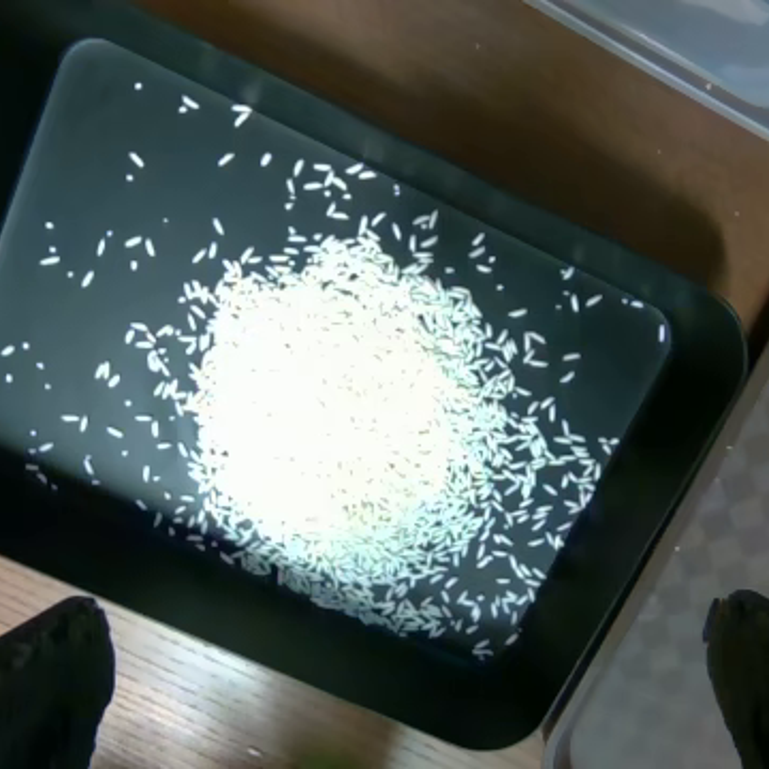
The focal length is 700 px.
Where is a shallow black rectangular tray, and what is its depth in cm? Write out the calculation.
Pixel: (473, 703)
Edge pixels: (173, 625), (381, 130)
Size in pixels = √((381 − 173)² + (625 − 130)²) = 537 px
Actual size ≈ 19.2 cm
Distance from the camera = focal length × actual size ÷ size in pixels = 700 × 19.2 ÷ 537 = 25.0 cm
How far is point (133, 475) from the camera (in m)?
0.275
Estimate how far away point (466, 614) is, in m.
0.288
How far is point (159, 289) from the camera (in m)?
0.259
